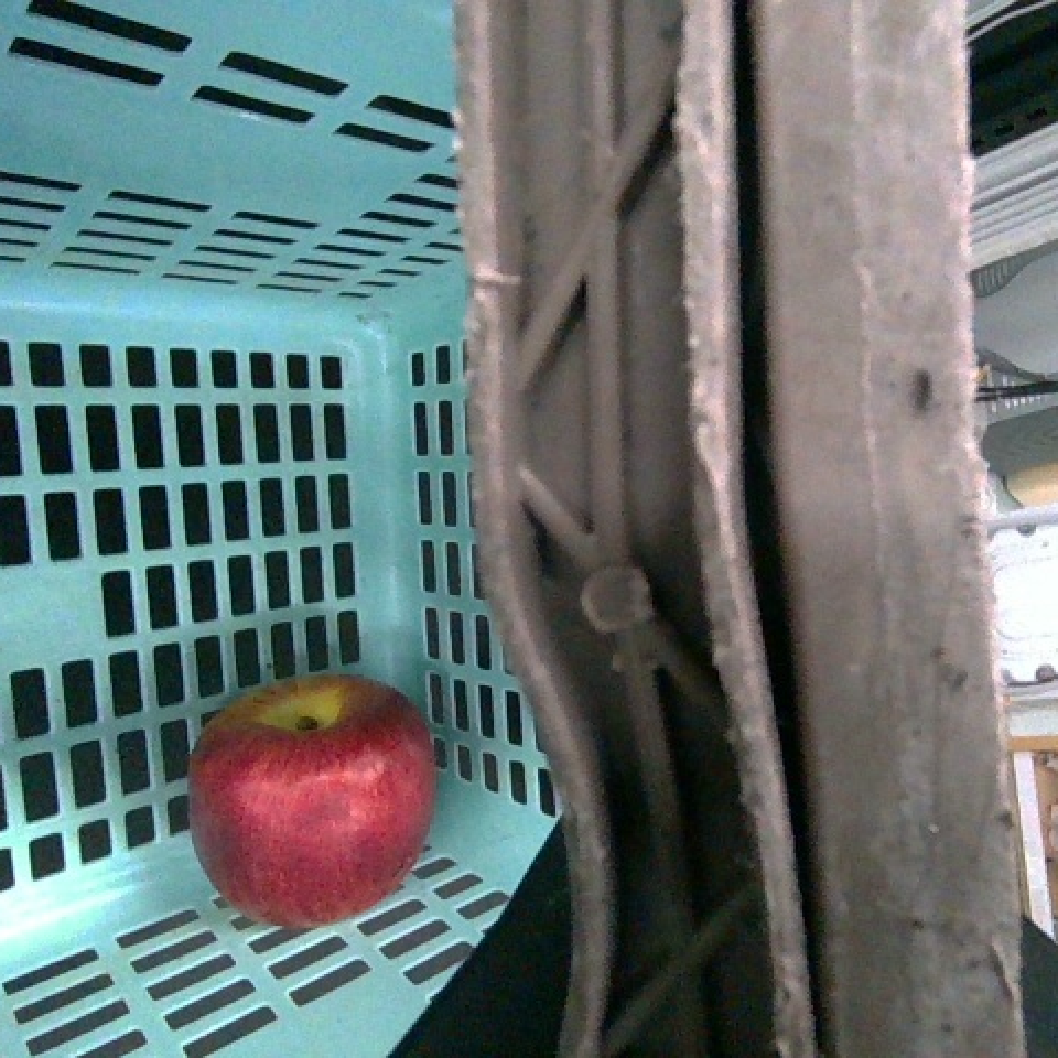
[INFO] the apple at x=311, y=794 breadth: 7.3 centimetres
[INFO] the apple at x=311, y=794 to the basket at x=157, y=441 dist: 13.0 centimetres
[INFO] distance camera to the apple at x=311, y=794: 26.3 centimetres
